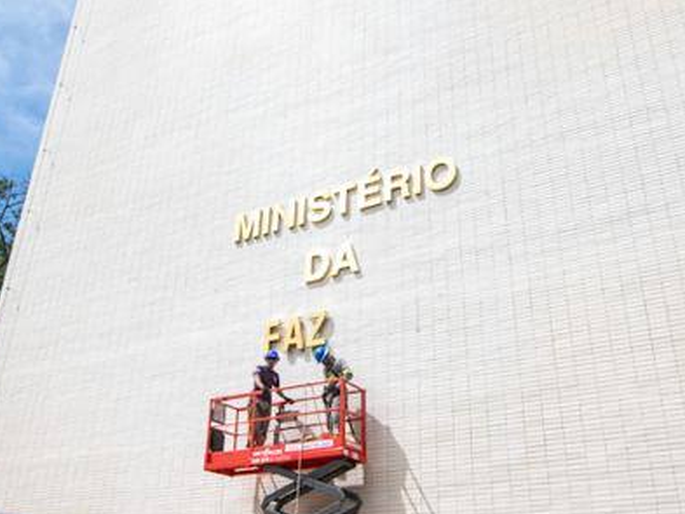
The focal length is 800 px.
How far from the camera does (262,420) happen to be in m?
8.66

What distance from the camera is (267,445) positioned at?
27.8ft

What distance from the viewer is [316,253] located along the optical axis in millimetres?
9698

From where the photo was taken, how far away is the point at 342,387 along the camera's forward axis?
27.5 ft
